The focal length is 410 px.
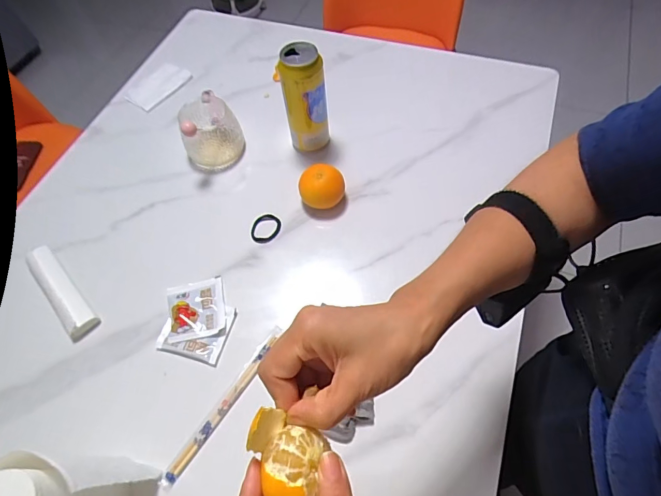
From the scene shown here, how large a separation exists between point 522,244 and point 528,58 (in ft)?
8.167

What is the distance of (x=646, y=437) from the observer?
0.234m

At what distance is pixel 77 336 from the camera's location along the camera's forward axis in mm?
555

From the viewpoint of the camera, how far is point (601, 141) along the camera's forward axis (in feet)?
0.930

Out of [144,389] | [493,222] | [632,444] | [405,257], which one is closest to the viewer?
[632,444]

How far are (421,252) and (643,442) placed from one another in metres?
0.378

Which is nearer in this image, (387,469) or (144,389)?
(387,469)

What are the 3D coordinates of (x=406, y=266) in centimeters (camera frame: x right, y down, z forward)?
(11.0, 2.8, 59.2)

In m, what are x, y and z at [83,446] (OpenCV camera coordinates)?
(-0.290, 0.233, 0.479)

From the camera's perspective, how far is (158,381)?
0.524 meters

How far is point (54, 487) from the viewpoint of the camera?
0.348 m

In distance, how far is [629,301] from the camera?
29.7 centimetres

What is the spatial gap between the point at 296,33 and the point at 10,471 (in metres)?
0.828

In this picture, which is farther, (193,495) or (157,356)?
(157,356)

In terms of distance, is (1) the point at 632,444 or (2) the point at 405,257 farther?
(2) the point at 405,257

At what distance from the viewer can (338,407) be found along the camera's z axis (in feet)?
0.783

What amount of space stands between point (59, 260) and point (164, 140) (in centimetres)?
27.5

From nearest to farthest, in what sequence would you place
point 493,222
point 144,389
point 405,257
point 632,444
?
point 632,444 < point 493,222 < point 144,389 < point 405,257

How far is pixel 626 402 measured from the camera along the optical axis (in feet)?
0.858

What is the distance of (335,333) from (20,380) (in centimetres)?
52.0

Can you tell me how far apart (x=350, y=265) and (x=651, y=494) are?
1.349ft

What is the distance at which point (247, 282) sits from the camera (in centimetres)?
58.2

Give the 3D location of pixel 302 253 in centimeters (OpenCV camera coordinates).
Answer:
(-4.2, 0.8, 60.6)
